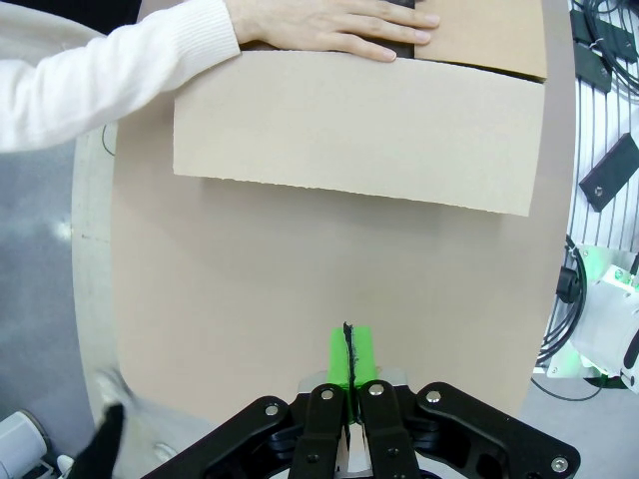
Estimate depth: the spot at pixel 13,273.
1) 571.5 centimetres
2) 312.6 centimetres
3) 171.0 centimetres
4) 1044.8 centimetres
3
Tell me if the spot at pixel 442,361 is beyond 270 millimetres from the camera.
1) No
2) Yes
2
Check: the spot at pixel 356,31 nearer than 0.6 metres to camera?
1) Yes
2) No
1
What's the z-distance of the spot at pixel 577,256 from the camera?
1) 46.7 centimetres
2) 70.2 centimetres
1
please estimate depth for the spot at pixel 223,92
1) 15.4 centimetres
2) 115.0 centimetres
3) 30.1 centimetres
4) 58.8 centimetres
3
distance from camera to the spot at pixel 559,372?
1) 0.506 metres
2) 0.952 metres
1
